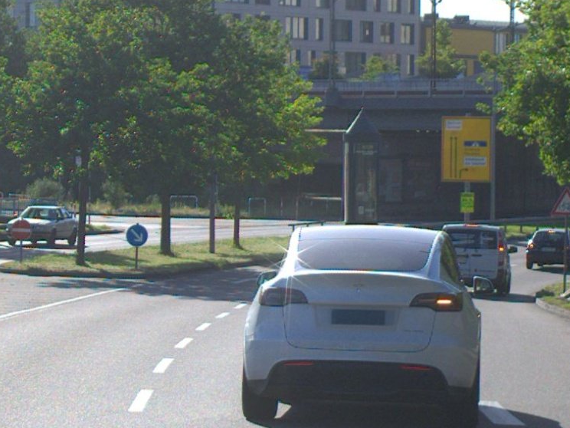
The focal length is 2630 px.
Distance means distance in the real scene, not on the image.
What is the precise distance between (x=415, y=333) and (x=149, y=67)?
50.8 metres

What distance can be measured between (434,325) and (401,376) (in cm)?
47

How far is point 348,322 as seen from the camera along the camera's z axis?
794 inches

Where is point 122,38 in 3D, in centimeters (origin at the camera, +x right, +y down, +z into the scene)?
(-442, -471, 7117)

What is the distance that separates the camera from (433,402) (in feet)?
65.9

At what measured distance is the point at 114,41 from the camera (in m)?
70.6

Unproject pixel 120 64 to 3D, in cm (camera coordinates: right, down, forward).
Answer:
(-446, -405, 7118)

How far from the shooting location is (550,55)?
196ft

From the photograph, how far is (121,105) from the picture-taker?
7014 centimetres

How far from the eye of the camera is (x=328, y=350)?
20.0 meters

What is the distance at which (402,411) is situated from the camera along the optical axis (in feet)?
66.0

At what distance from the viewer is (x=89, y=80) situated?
70901 mm

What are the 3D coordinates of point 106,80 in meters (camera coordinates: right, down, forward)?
(-4.80, -3.55, 70.22)

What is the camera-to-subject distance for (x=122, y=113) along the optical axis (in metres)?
69.7

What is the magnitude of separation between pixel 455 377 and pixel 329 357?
37.8 inches
